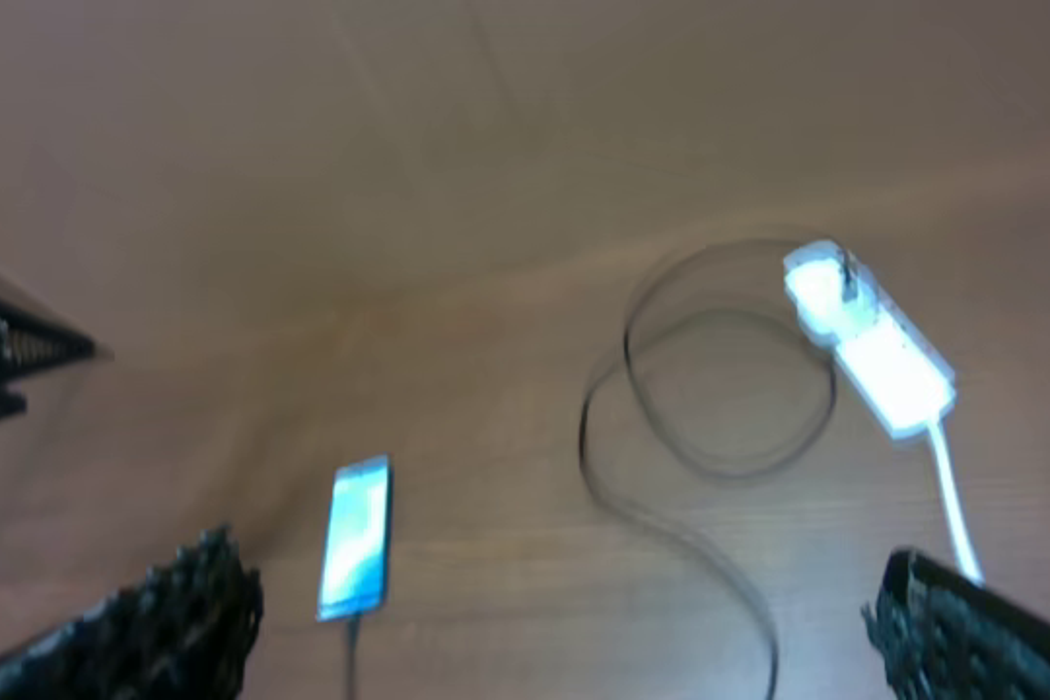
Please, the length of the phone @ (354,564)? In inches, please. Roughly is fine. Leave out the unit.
7
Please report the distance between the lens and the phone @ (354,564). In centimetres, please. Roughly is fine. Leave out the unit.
66
